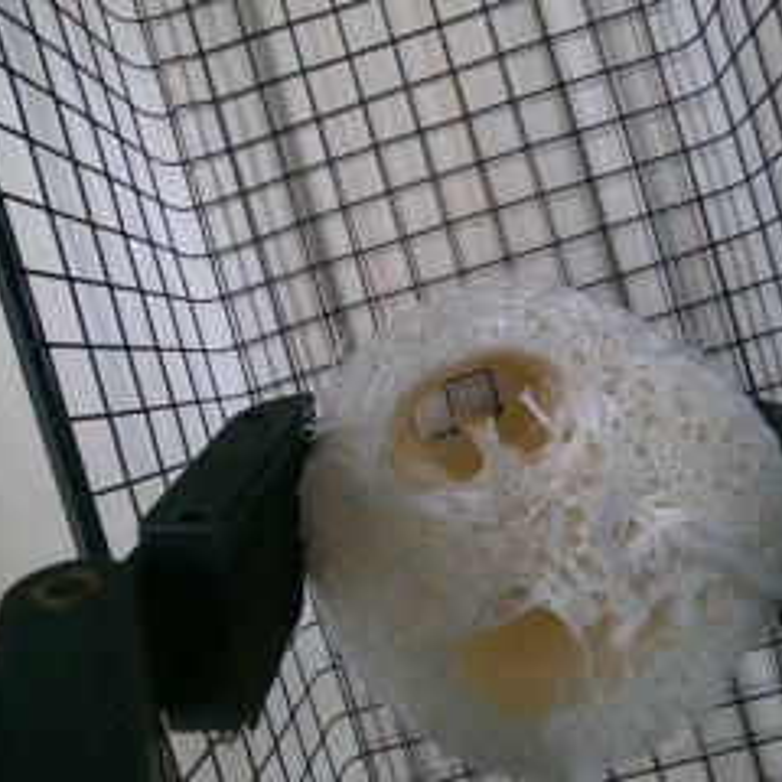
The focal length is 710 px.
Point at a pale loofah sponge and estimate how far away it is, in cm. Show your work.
Location: (552, 539)
Edges: (339, 386), (732, 665)
Span in the image = √((732 − 339)² + (665 − 386)²) = 482 px
True span ≈ 5.6 cm
Distance = focal length × true span / span in the image = 710 × 5.6 / 482 = 8.2 cm
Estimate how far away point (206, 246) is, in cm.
19.3
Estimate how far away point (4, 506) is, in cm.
20.0
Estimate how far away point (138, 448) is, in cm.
19.7
